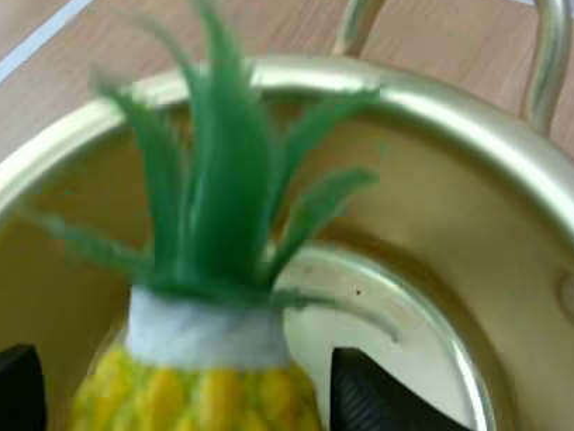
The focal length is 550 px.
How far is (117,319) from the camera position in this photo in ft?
0.580

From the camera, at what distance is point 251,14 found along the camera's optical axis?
0.261 m

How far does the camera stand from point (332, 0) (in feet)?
0.851

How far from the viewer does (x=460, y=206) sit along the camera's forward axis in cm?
13.7

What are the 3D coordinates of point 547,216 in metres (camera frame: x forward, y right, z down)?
(0.114, 0.053, 0.000)

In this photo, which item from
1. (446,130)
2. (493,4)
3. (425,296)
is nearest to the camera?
(446,130)

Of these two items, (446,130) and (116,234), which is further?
(116,234)

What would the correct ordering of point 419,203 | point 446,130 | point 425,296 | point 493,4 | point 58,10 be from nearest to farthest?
point 446,130, point 419,203, point 425,296, point 493,4, point 58,10

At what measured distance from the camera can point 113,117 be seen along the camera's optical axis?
13.8 cm

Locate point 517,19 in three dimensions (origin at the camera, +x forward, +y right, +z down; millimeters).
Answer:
(239, 97, -83)

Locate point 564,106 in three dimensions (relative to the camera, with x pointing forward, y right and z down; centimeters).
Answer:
(21.3, 10.5, -4.1)

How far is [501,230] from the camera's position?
13.0 cm

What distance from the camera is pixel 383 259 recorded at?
17.8 centimetres

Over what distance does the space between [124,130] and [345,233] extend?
0.256ft

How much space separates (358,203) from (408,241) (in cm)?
1.9

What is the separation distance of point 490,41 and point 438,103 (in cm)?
12.9

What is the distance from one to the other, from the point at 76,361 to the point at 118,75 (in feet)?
0.465

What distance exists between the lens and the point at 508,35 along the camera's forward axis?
234 mm

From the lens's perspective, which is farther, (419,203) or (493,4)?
(493,4)

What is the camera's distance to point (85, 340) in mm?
169

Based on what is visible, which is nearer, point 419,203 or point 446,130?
point 446,130

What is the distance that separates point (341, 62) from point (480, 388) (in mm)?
99

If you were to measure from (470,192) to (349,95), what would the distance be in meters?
0.036
